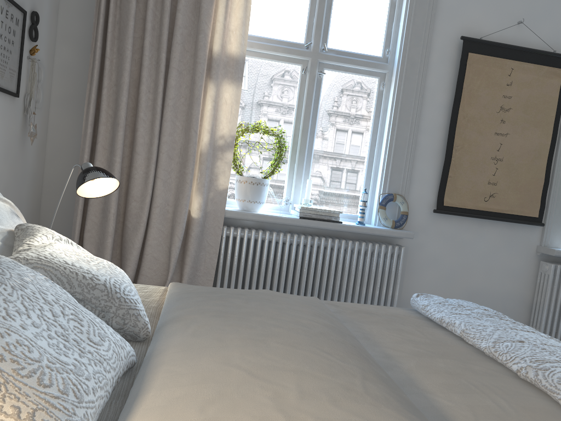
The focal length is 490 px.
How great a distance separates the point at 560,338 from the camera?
329 centimetres

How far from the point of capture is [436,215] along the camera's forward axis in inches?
127

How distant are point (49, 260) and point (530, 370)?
3.72 feet

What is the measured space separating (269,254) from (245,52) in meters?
1.20

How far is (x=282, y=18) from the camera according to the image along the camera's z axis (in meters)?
3.10

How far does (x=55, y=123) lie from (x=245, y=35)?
123 centimetres

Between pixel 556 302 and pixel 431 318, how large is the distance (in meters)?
2.09

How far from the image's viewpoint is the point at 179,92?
2715 millimetres

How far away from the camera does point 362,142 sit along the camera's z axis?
128 inches

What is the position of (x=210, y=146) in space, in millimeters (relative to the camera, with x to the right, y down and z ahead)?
(-397, -413, 2738)

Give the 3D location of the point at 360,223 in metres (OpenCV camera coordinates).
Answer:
(0.50, 0.02, 3.05)

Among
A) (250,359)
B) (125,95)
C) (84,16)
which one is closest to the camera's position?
(250,359)

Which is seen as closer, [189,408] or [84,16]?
[189,408]

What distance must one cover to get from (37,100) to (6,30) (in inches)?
20.4

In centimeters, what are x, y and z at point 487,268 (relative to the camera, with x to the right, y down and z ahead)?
(141, 34, 330)

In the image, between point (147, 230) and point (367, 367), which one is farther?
point (147, 230)

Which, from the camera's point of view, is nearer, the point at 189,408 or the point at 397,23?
the point at 189,408

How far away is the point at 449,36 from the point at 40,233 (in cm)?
277

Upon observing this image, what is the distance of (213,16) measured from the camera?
2.76 meters

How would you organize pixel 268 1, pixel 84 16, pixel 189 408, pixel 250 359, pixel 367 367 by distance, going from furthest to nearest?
pixel 268 1 → pixel 84 16 → pixel 367 367 → pixel 250 359 → pixel 189 408

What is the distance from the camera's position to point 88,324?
86 centimetres

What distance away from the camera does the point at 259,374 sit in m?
0.87

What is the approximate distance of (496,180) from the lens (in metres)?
3.21
